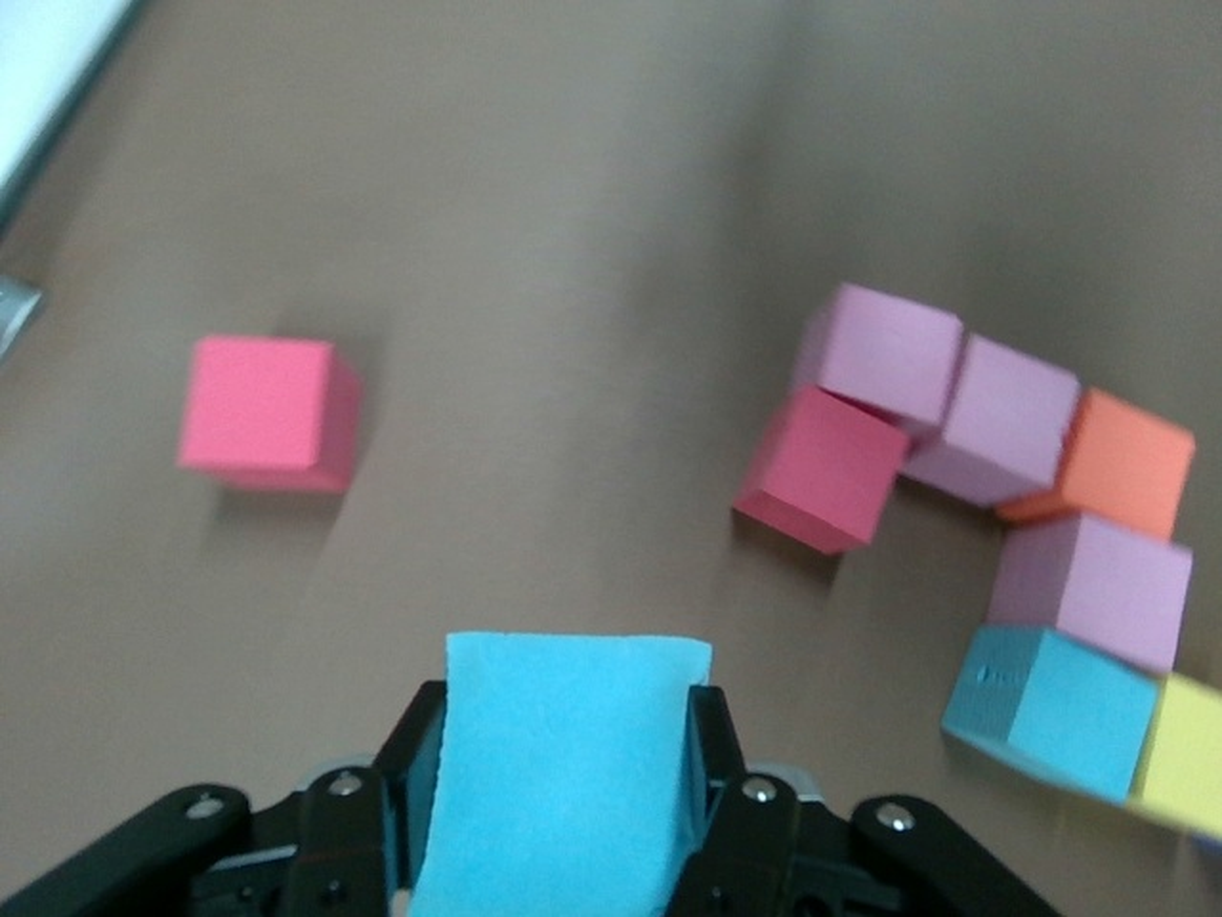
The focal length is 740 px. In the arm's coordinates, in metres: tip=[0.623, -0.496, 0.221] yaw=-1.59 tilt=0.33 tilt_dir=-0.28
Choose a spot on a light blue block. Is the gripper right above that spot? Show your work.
Light blue block: pixel (558, 763)
Where the gripper would land: (570, 746)
Error right in the picture ≈ -0.003 m
Error up in the picture ≈ 0.000 m
Picture right, in the arm's axes = (cos(yaw), sin(yaw)) = (cos(-1.59), sin(-1.59)) = (-0.019, -1.000)
Picture up, in the arm's axes = (-sin(yaw), cos(yaw)) = (1.000, -0.019)
Move = error right × picture right + error up × picture up = -0.003 × (-0.019, -1.000) + 0.000 × (1.000, -0.019) = (0.000, 0.003) m
Goal = tip + move = (0.623, -0.496) + (0.000, 0.003) = (0.623, -0.493) m
Distance to move = √(0.000² + 0.003²) = 0.003 m
Lined up (within 0.02 m)? 0.003 < 0.02, so yes
